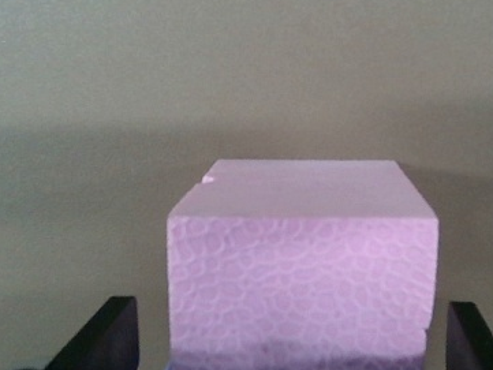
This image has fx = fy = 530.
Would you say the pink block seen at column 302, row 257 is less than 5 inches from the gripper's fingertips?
yes
